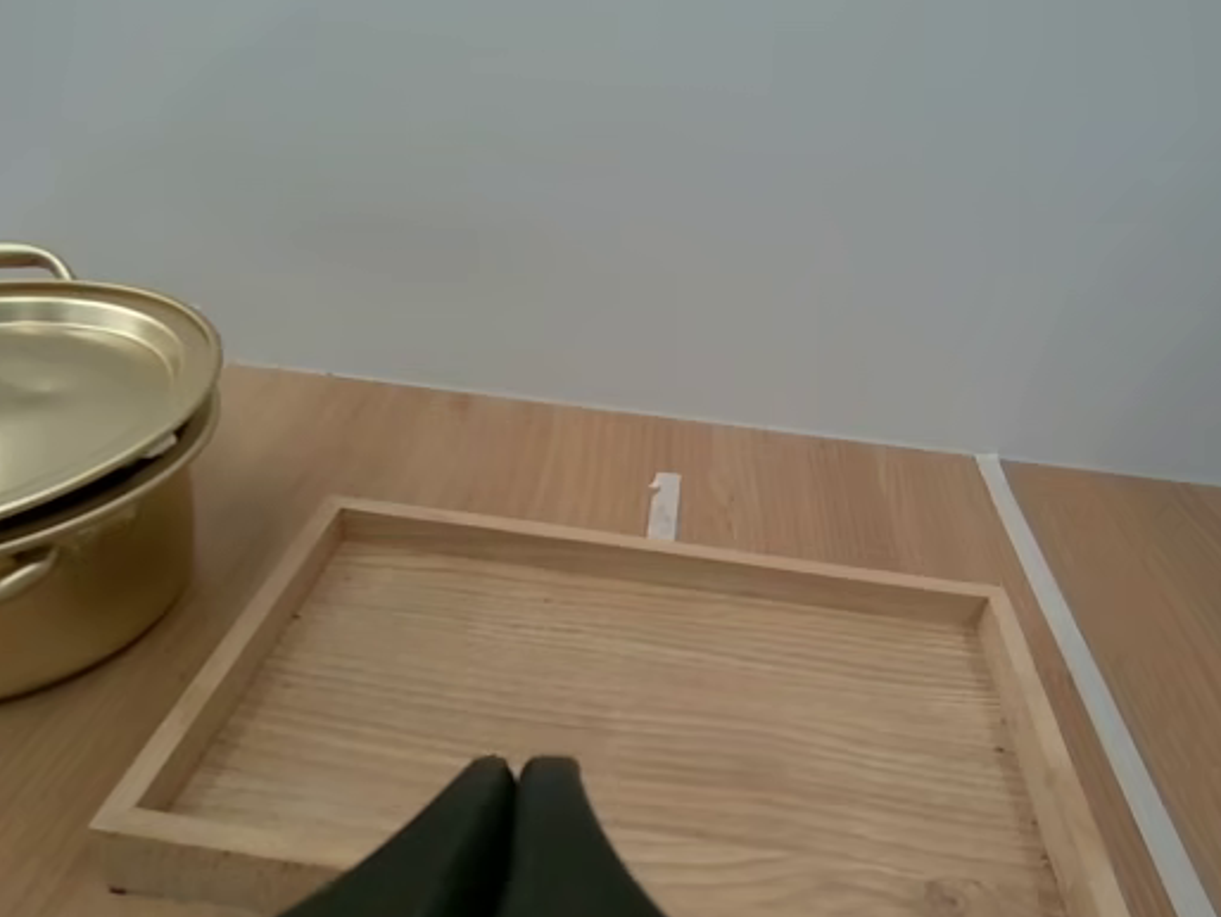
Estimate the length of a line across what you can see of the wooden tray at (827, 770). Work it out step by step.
Actual size ≈ 26.0 cm
Opposite edges: (189, 691), (1094, 821)
Apparent size = √((1094 - 189)² + (821 - 691)²) = 914 px
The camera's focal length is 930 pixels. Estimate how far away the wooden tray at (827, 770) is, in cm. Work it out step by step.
Depth = focal length · actual size / apparent size = 930 · 26.0 / 914 = 26.5 cm
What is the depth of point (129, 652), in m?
0.311
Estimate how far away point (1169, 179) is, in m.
0.400
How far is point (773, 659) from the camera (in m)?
0.324
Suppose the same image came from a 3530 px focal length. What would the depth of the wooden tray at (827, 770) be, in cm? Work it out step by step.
Depth = focal length · actual size / apparent size = 3530 · 26.0 / 914 = 100.4 cm
